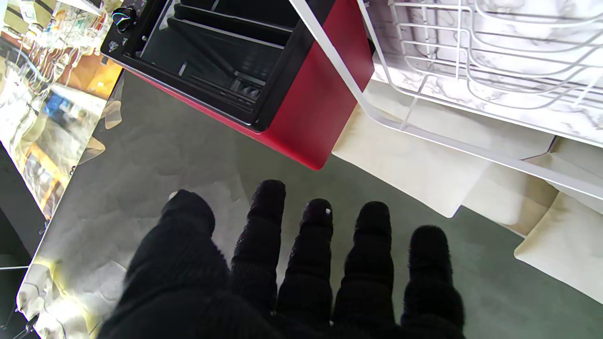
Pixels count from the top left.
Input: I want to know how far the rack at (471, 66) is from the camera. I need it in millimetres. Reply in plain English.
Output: Measured from the camera, the rack at (471, 66) is 302 millimetres away.
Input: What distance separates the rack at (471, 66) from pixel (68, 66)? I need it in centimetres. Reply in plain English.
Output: The 3D distance between the rack at (471, 66) and pixel (68, 66) comes to 224.4 centimetres.
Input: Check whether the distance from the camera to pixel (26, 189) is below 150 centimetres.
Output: nope
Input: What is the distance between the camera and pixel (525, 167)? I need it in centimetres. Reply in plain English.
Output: From the viewpoint of this photo, pixel (525, 167) is 26.5 centimetres away.
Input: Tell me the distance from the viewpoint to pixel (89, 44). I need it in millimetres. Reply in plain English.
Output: Pixel (89, 44) is at a depth of 1594 millimetres.
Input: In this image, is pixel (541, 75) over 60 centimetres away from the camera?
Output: nope
